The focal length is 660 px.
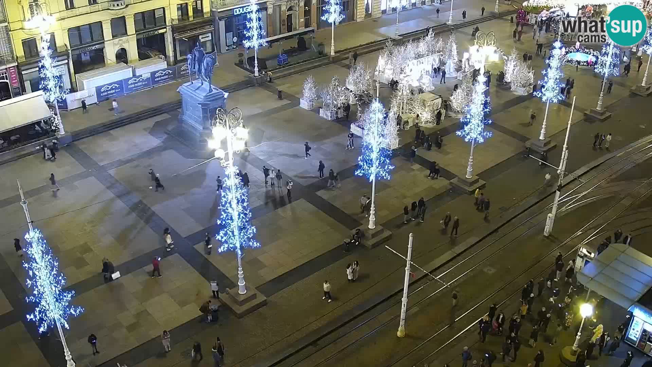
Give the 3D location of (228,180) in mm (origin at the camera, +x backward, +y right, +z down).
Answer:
(-29312, -4376, -144)

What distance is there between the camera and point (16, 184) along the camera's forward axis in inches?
1592

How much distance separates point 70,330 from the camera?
2986cm

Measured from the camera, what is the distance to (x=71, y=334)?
2967 centimetres

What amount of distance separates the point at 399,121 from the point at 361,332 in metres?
21.0

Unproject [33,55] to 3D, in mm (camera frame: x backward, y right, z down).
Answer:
(-48469, -21606, -9442)

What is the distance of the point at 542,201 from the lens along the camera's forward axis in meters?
39.8

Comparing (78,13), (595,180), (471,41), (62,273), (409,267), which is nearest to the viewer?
(409,267)

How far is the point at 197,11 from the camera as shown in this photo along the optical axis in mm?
57812

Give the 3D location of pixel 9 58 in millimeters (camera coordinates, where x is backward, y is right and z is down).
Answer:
(-47062, -22684, -8925)

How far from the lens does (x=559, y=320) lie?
100ft

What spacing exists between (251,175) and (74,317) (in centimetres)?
1480

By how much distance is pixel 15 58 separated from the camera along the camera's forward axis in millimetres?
47219

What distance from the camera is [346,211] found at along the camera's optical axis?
38.3m

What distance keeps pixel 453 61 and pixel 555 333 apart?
32110 mm

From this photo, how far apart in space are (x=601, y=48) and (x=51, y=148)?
49205 millimetres

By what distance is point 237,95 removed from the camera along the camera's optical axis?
176 feet

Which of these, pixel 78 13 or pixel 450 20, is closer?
pixel 78 13

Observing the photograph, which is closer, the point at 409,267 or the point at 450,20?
the point at 409,267

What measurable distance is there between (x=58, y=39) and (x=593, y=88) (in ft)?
142

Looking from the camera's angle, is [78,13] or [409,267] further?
[78,13]

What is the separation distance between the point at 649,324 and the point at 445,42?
42.3 meters

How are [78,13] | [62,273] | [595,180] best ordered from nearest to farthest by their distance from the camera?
[62,273] → [595,180] → [78,13]
